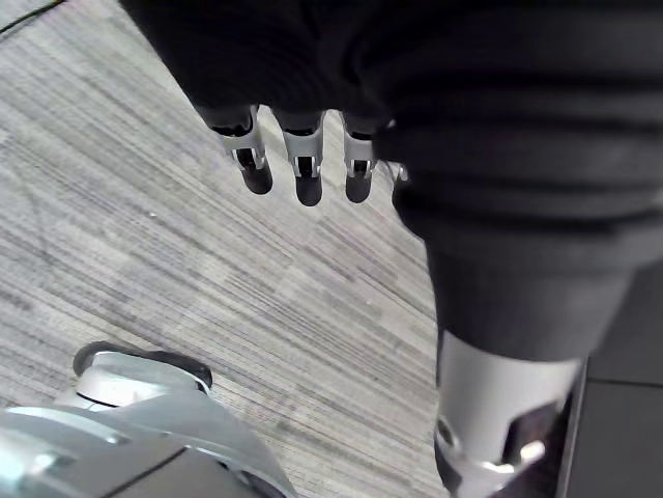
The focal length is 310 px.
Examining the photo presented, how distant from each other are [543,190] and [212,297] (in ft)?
1.852

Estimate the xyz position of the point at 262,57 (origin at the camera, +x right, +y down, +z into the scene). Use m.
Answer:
(-0.018, -0.048, 0.075)

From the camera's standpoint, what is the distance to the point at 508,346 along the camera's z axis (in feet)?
0.205

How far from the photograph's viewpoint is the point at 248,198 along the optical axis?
606 mm

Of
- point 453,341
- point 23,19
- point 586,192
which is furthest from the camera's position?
point 23,19

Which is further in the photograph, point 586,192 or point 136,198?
point 136,198

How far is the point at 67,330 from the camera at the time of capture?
45.1cm

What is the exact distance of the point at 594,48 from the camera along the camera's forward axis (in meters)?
0.040

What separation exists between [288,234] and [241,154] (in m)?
0.489

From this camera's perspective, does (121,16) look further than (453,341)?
Yes

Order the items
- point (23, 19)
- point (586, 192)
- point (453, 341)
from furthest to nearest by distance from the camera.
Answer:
point (23, 19), point (453, 341), point (586, 192)

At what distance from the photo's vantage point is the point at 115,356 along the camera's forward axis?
46.9cm

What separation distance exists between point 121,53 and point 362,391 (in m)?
0.771

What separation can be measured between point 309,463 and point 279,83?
66.0cm

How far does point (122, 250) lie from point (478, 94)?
578 millimetres

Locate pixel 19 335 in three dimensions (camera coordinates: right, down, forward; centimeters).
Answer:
(-43.9, 10.4, 42.5)

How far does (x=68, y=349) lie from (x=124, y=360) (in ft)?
0.239

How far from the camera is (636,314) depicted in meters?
0.600

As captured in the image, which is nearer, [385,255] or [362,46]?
[362,46]

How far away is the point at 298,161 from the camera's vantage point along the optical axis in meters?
0.172

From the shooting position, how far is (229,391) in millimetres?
539

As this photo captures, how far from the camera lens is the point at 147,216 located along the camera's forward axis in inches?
20.46

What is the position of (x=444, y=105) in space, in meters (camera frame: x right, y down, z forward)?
(0.018, -0.026, 0.053)
